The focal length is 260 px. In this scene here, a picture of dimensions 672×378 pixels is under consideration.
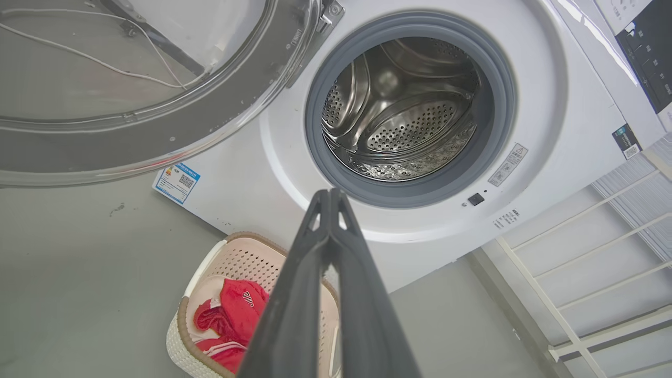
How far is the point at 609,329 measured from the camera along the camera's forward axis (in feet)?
4.702

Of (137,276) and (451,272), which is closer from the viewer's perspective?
(137,276)

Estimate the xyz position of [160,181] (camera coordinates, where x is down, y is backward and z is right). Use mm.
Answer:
(-3, -561, -379)

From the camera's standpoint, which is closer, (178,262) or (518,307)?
(178,262)

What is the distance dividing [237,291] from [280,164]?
270 mm

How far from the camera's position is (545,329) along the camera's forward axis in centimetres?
163.9

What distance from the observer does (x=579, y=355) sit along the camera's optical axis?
152.7 cm

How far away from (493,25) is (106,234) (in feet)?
2.458

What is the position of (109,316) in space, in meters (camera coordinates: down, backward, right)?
(0.226, -0.420, -0.377)

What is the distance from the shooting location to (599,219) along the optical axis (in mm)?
1498

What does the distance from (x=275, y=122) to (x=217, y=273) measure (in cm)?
34.5

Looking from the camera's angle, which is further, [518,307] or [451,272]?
[518,307]

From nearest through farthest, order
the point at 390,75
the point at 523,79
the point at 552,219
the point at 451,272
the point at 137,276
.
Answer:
1. the point at 523,79
2. the point at 137,276
3. the point at 390,75
4. the point at 451,272
5. the point at 552,219

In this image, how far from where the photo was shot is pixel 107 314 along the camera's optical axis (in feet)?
1.376

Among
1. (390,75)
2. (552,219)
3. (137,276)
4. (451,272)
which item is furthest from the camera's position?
(552,219)

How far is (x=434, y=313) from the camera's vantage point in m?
1.050

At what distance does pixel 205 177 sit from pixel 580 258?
2.080 meters

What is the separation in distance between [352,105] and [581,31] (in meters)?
0.558

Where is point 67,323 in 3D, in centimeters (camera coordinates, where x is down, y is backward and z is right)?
(22.0, -38.1, -41.5)

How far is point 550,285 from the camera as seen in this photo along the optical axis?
5.381 ft

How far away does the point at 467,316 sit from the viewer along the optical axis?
1.211 m

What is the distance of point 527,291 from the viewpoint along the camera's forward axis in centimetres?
171.3

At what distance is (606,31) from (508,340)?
5.197 feet
